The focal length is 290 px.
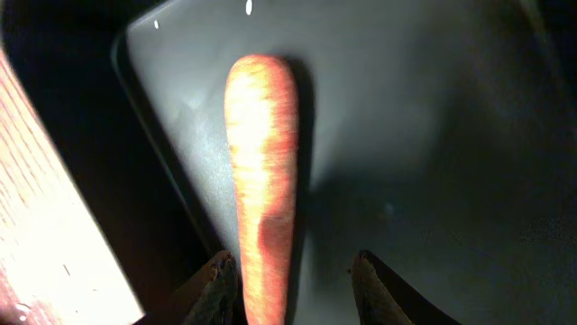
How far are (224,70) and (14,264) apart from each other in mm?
157

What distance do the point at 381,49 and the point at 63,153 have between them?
12.6cm

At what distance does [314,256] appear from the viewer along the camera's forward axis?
0.449 feet

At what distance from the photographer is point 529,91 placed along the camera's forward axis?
0.12 m

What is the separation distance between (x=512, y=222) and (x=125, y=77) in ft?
0.61

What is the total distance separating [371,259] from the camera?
0.08 metres

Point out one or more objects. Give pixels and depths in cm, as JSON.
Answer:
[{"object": "glossy black tray", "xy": [433, 135], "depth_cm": 12.4}]

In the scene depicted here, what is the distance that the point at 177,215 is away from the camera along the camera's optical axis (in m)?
0.14

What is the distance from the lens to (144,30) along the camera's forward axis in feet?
0.44

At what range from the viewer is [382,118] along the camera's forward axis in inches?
4.95

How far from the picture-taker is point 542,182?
121 mm

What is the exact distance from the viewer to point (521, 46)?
11.6 centimetres

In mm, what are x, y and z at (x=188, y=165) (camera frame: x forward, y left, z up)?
(139, 48, -1)

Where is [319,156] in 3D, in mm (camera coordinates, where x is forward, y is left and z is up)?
(131, -13, 3)

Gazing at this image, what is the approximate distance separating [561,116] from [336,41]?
0.315 feet
